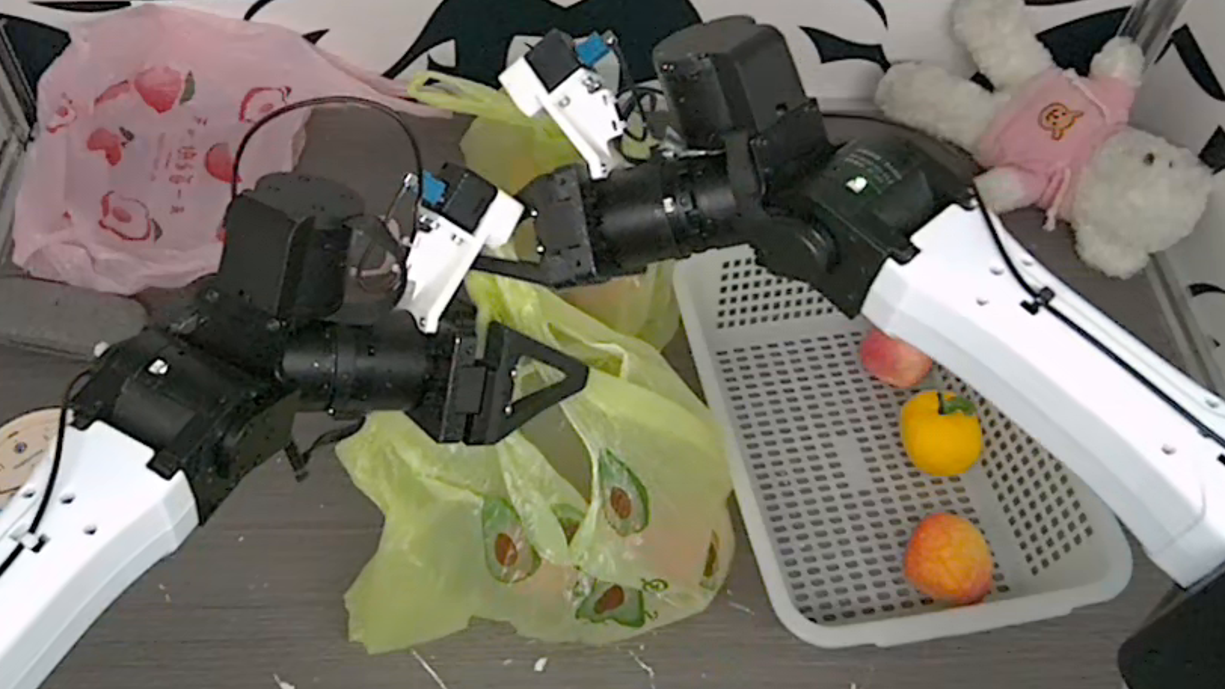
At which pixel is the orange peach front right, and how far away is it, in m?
(948, 560), 0.849 m
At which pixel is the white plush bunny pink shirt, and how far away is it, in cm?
(1067, 143), 109.6 cm
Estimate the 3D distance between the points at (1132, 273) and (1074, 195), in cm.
9.0
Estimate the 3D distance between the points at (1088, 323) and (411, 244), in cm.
33.7
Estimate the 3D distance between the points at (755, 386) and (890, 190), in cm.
48.7
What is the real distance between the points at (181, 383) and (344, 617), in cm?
36.3
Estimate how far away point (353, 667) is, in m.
0.862
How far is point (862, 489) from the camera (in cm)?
94.7
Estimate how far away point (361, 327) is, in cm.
61.8
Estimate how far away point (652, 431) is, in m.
0.734
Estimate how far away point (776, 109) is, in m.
0.576
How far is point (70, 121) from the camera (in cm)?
108.5
